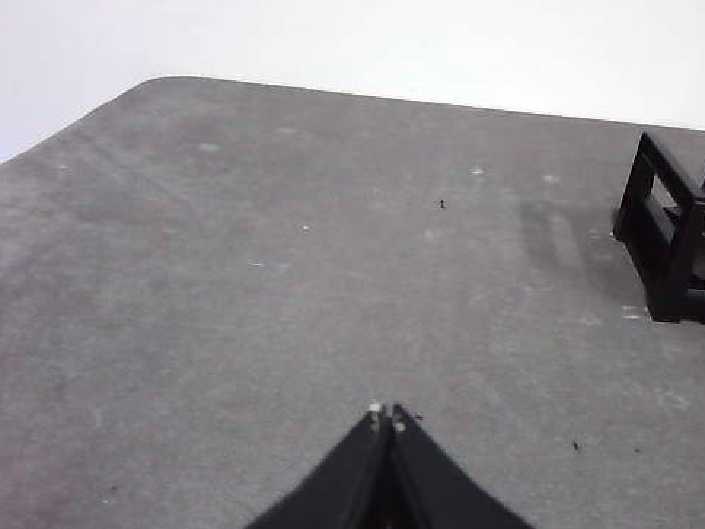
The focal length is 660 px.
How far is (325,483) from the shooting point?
9.6 centimetres

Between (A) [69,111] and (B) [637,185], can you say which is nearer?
(B) [637,185]

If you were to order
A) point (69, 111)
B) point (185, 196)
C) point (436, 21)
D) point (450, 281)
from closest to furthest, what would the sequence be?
1. point (450, 281)
2. point (185, 196)
3. point (436, 21)
4. point (69, 111)

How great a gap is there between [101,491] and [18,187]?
311mm

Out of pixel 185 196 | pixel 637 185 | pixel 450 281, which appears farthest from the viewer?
pixel 185 196

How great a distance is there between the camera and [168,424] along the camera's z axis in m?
0.299

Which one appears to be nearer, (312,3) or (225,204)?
(225,204)

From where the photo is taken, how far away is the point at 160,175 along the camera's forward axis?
53.4 cm

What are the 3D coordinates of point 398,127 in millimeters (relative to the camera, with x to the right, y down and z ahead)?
(47, -139, 678)

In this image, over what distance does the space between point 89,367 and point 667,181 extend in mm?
350

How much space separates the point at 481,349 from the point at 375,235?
5.49 inches

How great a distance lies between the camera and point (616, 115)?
0.742 m

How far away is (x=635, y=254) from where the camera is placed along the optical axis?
1.495 ft

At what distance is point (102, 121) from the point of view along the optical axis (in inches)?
25.21

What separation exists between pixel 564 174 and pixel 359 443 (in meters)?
0.531

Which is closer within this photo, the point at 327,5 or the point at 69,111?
the point at 327,5

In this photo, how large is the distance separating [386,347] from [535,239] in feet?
0.582

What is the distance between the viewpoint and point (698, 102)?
0.726 meters

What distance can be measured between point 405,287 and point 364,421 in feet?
0.957

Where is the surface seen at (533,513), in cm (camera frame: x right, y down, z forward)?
(7.5, 10.3, 26.5)

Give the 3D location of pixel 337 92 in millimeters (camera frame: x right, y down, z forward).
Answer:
(-17, -194, 760)

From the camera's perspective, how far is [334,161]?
0.586 m

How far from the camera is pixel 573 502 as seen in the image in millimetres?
271
